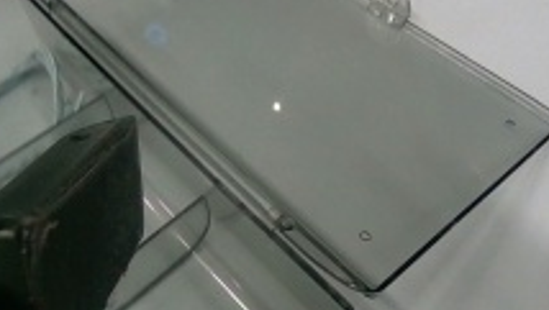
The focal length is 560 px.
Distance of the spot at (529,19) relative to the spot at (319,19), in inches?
3.8
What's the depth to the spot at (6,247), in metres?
0.064
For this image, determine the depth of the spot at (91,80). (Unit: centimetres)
24.0
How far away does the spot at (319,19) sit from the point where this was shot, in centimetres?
25.6
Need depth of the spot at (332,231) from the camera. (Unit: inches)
7.7
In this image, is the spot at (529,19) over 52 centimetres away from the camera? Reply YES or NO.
NO.
